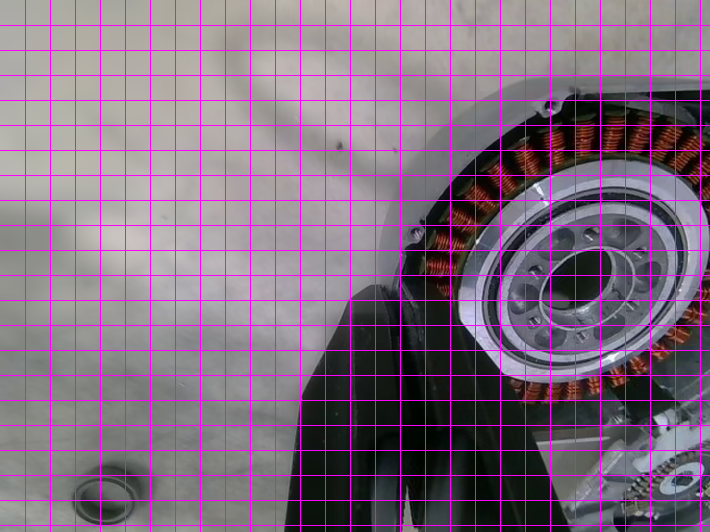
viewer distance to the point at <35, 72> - 10.7 centimetres.
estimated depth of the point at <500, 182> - 8.8 centimetres.
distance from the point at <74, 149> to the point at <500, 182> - 10.8 centimetres.
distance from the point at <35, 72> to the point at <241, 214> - 6.0 centimetres.
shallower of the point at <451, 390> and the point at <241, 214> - The point at <451, 390>.
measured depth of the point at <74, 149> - 11.5 centimetres.
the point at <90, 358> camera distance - 13.6 centimetres.
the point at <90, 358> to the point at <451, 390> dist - 12.1 centimetres.
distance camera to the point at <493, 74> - 11.6 centimetres.
